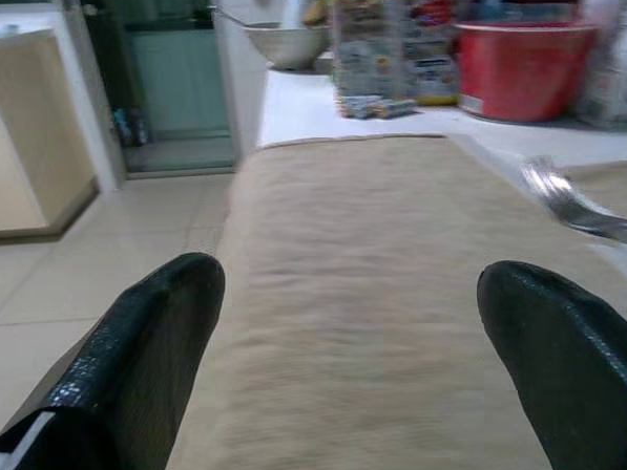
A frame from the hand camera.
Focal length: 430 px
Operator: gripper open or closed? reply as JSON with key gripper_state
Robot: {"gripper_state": "open"}
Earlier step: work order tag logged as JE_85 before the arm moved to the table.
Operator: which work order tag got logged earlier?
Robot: The work order tag logged earlier was JE_85.
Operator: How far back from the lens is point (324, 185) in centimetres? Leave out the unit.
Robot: 29.3
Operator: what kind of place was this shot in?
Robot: It looks like an indoor room with a pale tiled floor and a white tabletop or counter.
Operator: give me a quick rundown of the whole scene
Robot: Two black gripper fingers are spread apart over a beige cloth-like covering on a white surface, with a shiny fork on the right. Behind it are a red tub, some printed packaging and a light-coloured bowl. A pale tiled floor, a doorway and a beige cabinet are on the left.
